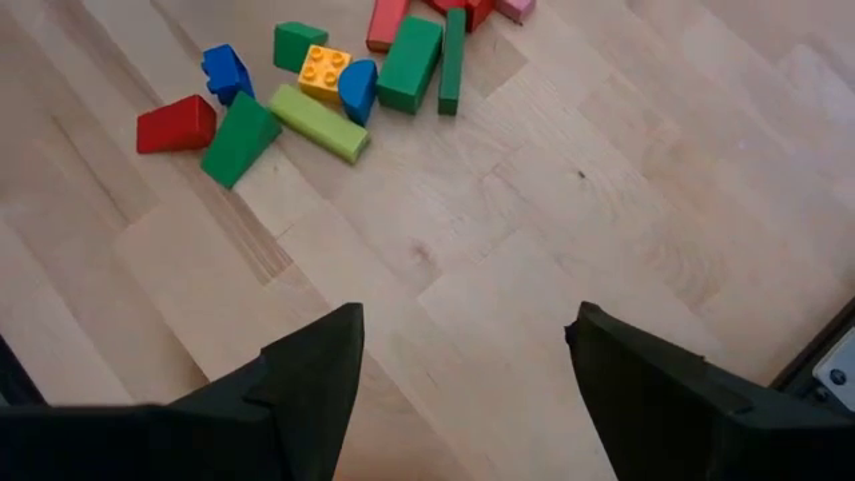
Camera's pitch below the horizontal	79 degrees
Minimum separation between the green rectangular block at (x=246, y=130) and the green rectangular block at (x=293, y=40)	1.5 inches
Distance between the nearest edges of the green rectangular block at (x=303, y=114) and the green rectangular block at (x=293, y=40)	0.8 inches
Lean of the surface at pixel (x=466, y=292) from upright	90 degrees
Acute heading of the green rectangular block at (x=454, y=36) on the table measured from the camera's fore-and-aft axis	9 degrees
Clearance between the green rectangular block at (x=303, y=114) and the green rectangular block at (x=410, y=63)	0.9 inches
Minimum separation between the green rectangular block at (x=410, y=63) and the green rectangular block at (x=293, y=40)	2.3 inches
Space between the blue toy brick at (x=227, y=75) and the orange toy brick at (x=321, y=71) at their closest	1.6 inches
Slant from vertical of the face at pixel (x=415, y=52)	89 degrees
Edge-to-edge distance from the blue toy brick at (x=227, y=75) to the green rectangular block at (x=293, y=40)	0.8 inches
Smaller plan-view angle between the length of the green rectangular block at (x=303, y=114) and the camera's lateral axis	32 degrees
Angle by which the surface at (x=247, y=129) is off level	16 degrees
